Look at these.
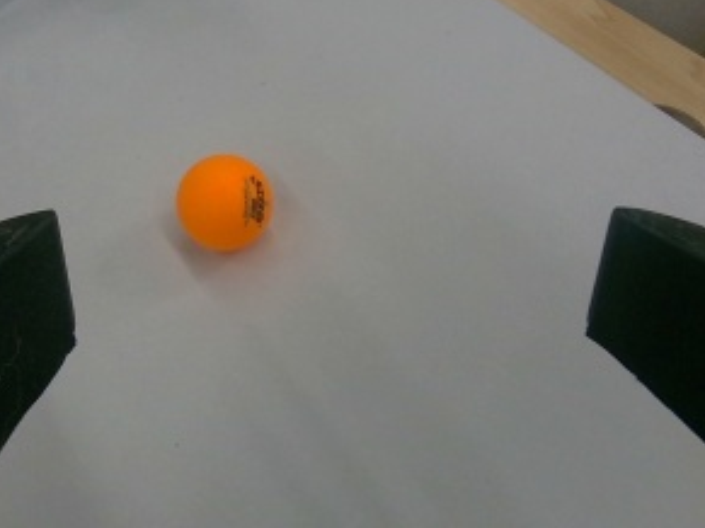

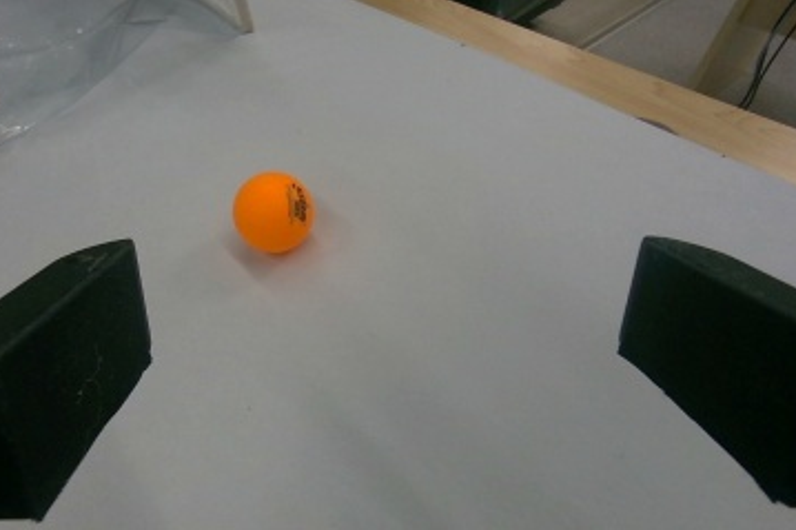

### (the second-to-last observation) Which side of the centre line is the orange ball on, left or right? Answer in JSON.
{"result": "left"}

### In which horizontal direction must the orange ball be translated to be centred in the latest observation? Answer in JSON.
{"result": "right"}

